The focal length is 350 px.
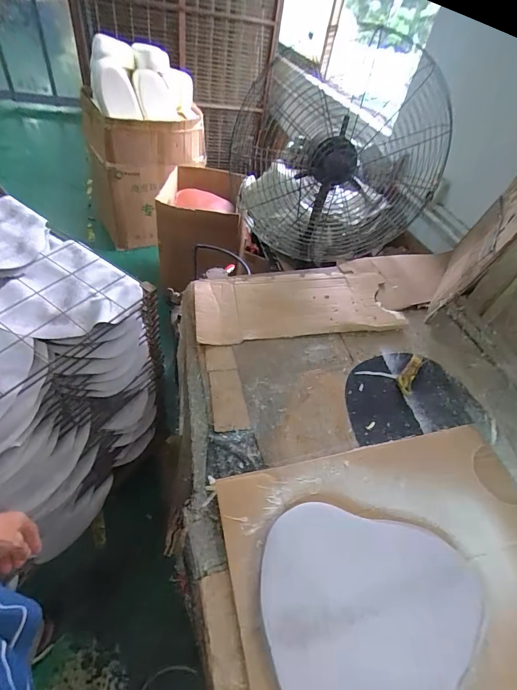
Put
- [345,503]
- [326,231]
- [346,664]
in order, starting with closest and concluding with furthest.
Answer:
1. [346,664]
2. [345,503]
3. [326,231]

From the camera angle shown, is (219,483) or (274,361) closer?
(219,483)

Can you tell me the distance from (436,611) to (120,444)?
921mm

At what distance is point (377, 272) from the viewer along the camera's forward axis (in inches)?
45.99

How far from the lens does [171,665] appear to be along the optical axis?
1.040m

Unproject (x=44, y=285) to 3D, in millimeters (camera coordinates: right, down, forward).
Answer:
(-532, -148, 879)

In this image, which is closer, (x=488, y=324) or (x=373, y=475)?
(x=373, y=475)

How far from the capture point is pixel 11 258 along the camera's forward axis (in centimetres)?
91.6

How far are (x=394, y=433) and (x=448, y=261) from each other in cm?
78.3

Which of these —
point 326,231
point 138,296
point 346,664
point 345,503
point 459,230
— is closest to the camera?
point 346,664

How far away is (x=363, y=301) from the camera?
3.531 feet

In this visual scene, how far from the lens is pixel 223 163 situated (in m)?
2.509

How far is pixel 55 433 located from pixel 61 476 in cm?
11.1

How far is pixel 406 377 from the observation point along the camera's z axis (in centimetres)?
91.0

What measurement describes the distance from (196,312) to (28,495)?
1.942 ft

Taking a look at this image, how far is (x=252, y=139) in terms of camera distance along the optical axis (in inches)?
42.13

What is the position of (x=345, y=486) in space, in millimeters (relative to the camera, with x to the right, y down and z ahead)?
(177, 289, 718)

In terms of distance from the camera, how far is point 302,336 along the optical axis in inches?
38.04

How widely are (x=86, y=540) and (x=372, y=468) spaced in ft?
3.480

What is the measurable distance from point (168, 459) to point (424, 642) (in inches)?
41.99

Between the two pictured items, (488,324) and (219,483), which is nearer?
(219,483)

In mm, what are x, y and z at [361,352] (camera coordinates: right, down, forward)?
(281, 20, 959)

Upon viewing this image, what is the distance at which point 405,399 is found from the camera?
0.877 meters
